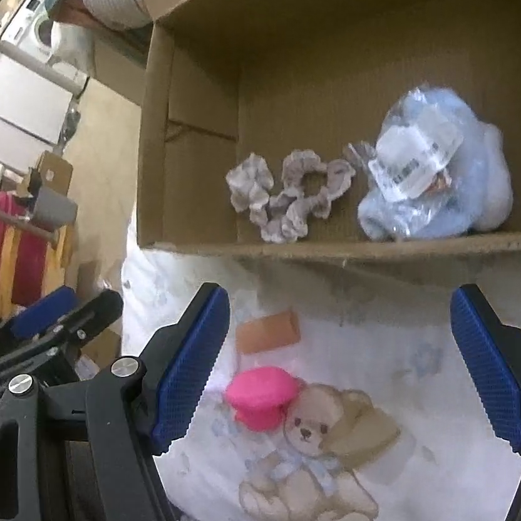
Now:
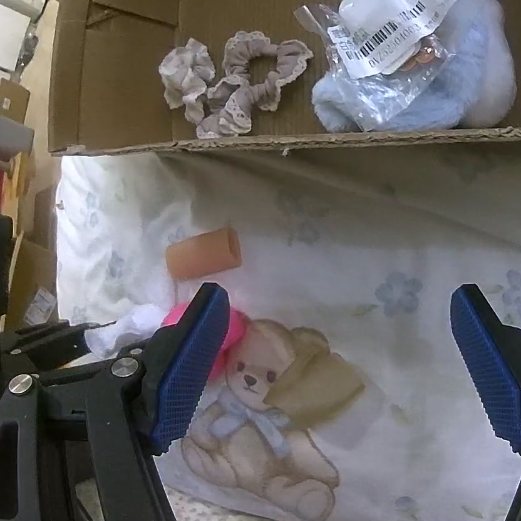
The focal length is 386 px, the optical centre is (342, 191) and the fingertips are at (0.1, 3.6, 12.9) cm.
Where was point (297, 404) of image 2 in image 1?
[345, 450]
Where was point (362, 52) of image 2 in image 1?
[395, 182]
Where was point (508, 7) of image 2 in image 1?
[507, 128]
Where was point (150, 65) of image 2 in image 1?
[218, 174]
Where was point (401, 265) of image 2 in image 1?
[428, 337]
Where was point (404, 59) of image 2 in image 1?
[425, 187]
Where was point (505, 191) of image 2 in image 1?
[504, 279]
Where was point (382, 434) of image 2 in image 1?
[414, 471]
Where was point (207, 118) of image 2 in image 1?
[270, 223]
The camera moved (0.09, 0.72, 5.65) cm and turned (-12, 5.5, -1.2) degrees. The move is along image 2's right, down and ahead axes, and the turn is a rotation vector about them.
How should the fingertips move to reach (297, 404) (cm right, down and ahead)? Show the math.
In image 1: (345, 450)
Lens distortion: too large to triangulate
Depth by eye ≈ 17.4 cm
Right of the camera ≈ -2.3 cm
Down from the camera ≈ 10.9 cm
From the fingertips = (right, down, depth) - fingertips = (-2.3, 10.9, 17.4) - (0.1, 3.6, 12.9) = (-2.4, 7.3, 4.5) cm
Would closing now pinch that exact spot? no
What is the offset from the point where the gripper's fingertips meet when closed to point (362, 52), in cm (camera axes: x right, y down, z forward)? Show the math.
In image 1: (395, 182)
Lens distortion: too large to triangulate
Depth by eye ≈ 14.5 cm
Right of the camera ≈ 0.8 cm
Down from the camera ≈ -5.5 cm
From the fingertips = (right, down, depth) - fingertips = (0.8, -5.5, 14.5) - (0.1, 3.6, 12.9) = (0.7, -9.1, 1.6) cm
Would closing now pinch that exact spot? no
